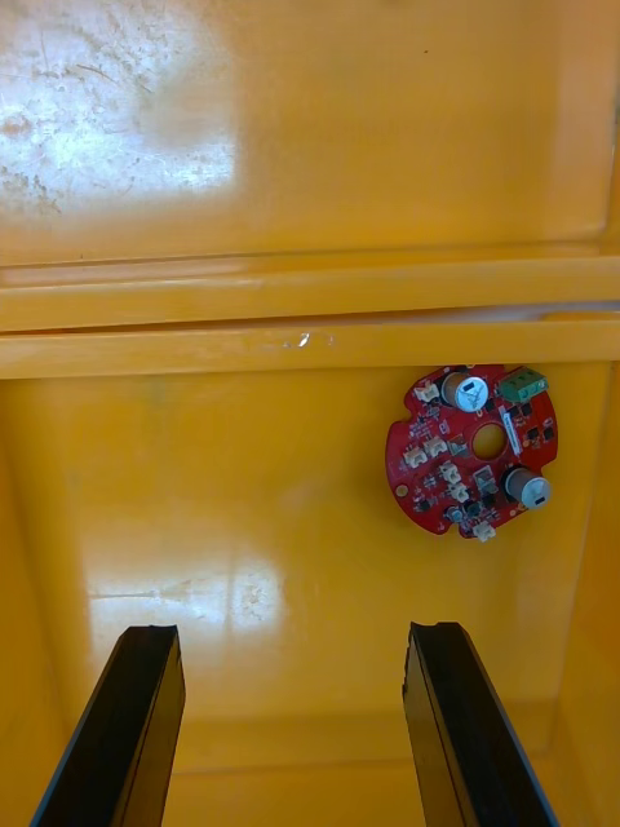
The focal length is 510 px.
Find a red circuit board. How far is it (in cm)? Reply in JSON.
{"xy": [423, 495], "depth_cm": 24.8}
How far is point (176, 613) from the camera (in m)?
0.280
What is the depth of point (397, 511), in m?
0.266
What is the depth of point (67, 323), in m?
0.169
